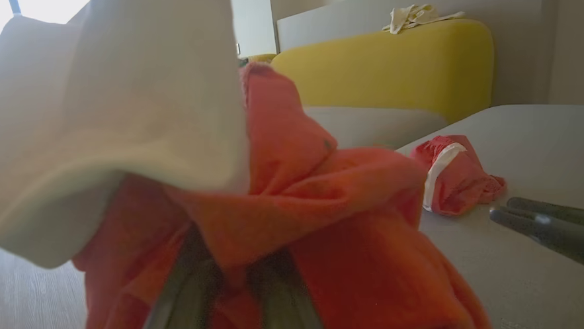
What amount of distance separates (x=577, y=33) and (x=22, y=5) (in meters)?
3.760

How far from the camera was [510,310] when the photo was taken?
0.380 m

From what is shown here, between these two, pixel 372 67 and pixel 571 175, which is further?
pixel 372 67

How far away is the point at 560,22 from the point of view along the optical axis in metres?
1.403

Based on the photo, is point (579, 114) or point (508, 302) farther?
point (579, 114)

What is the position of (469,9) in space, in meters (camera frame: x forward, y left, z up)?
(1.412, -0.720, 0.635)

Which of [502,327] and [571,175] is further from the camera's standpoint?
[571,175]

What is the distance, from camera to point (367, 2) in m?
1.677

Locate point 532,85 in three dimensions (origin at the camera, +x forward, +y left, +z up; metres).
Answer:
(1.386, -0.941, 0.311)

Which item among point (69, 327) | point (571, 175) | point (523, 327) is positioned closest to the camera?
point (523, 327)

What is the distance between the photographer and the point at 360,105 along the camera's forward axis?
1.518 m

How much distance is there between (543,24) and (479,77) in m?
0.291

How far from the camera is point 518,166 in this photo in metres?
0.651

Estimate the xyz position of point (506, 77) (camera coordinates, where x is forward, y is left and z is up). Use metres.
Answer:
(1.439, -0.875, 0.360)

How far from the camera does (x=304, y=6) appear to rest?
2288 mm

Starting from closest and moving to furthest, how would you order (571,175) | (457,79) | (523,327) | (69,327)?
(523,327) → (571,175) → (69,327) → (457,79)

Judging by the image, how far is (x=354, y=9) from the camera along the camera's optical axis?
173.0cm

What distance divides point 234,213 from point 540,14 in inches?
63.30

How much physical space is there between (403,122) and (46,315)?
51.32 inches

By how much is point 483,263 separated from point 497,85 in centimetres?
129.4

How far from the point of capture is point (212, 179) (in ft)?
0.248

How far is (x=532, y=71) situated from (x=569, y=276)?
1259 mm

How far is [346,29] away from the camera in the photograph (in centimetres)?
180.0
